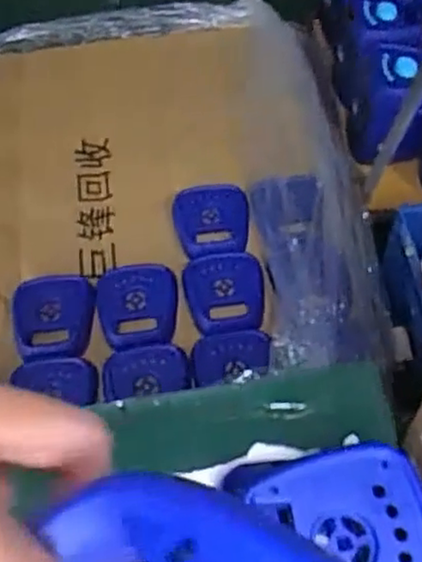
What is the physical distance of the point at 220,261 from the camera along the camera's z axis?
1.46 metres

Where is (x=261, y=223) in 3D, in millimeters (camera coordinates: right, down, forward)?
(112, -130, 1518)

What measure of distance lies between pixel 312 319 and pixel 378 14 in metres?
0.93

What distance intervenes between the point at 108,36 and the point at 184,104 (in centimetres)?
34.4

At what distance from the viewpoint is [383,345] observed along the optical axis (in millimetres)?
1382

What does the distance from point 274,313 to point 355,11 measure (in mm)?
979

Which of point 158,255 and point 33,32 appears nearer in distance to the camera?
point 158,255

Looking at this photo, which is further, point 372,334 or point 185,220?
point 185,220

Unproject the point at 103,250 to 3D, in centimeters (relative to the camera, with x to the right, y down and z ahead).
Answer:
(-24.3, -6.9, 153.4)

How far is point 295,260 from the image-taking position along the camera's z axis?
1.46 meters

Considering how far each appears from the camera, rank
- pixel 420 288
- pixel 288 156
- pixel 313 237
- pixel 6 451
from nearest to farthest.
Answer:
pixel 6 451 → pixel 420 288 → pixel 313 237 → pixel 288 156

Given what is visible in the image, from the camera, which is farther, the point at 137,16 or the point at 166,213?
the point at 137,16

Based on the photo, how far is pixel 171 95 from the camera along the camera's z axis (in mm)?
1945

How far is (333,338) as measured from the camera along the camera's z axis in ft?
4.51

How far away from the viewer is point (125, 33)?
78.93 inches

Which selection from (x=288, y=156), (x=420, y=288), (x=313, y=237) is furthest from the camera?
(x=288, y=156)

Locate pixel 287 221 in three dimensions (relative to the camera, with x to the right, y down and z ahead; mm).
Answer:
(172, -133, 1513)

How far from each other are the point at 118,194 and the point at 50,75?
53.8cm

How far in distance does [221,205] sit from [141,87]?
0.61 metres

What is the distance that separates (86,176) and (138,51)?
20.74 inches

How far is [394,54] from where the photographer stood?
1.65 m

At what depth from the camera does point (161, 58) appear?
196.9cm

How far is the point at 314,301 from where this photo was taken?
4.599 ft
